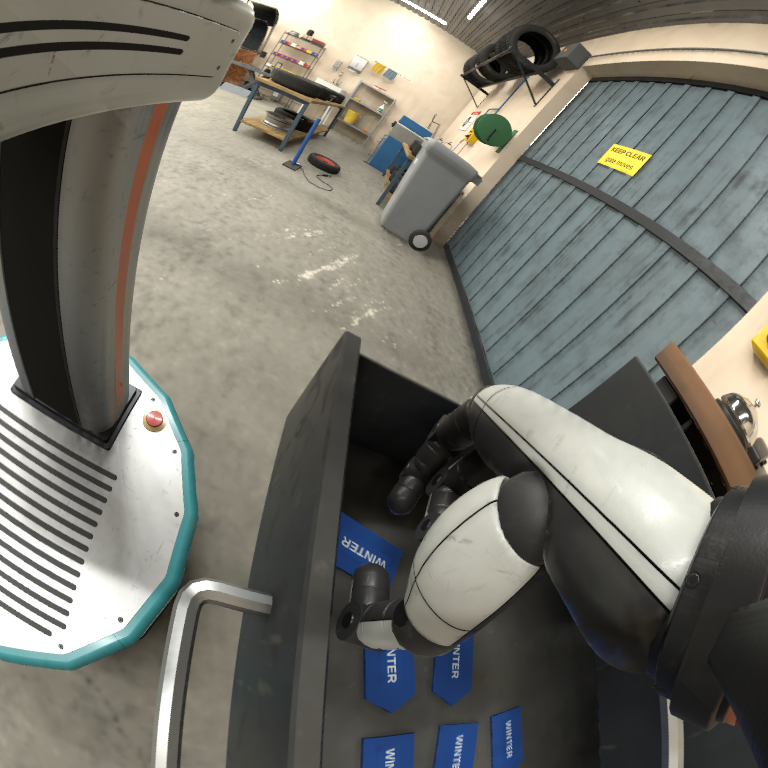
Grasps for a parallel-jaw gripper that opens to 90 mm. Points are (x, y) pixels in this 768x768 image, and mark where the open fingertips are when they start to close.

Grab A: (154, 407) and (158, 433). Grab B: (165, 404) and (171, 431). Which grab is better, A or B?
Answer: A

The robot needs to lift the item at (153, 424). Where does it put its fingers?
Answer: [[154, 404], [154, 436]]

